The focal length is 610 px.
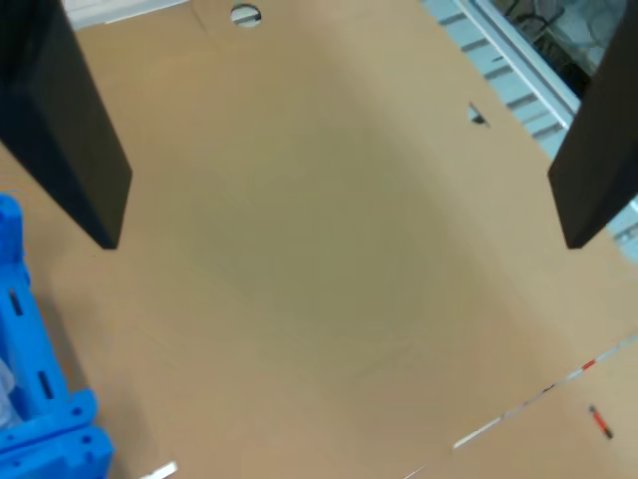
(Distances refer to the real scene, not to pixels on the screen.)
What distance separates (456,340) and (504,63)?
1.041ft

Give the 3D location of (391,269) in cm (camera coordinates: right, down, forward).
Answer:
(5.6, 2.6, 49.9)

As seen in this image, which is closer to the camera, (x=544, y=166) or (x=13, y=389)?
(x=13, y=389)

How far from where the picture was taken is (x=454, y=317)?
486 millimetres

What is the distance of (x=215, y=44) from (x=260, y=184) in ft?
0.543

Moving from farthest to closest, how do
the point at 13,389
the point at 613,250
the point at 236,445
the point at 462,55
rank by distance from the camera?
the point at 462,55 > the point at 613,250 > the point at 236,445 > the point at 13,389

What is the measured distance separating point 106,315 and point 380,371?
0.204 metres

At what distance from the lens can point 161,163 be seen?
0.520 m

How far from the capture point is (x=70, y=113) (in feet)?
0.302

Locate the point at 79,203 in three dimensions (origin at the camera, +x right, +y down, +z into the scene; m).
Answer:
(-0.039, -0.006, 0.099)

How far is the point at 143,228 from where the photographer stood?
48.8cm

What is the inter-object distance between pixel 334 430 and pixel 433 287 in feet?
0.461

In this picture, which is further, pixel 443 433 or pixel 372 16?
pixel 372 16

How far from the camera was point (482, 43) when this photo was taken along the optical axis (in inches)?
25.56

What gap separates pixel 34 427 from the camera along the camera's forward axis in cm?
30.6

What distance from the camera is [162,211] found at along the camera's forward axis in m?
0.498

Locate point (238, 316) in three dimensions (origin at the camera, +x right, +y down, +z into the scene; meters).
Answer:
(-0.062, 0.059, 0.462)

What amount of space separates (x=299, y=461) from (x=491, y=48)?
46.0 centimetres

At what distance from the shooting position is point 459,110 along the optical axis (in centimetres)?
59.7

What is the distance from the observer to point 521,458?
439 mm

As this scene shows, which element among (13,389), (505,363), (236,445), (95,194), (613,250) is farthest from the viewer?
(613,250)

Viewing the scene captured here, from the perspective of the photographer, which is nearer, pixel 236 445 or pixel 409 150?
pixel 236 445

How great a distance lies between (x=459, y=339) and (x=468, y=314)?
0.077 ft
